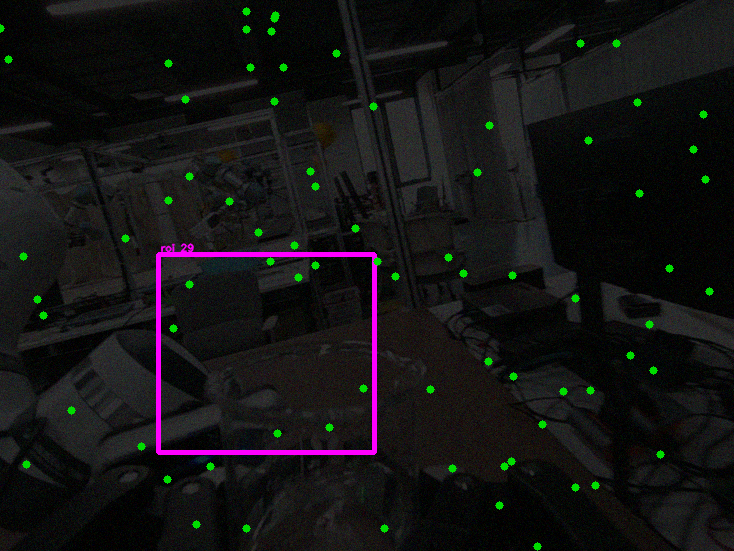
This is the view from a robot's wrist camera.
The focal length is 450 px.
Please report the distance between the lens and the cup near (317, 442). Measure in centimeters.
9.1
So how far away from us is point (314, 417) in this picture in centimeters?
8.9
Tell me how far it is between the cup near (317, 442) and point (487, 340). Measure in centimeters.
96.8
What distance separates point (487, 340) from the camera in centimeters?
101.1
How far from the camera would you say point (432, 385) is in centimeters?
86.9
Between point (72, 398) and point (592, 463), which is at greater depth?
point (592, 463)
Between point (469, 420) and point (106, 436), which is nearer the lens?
point (106, 436)
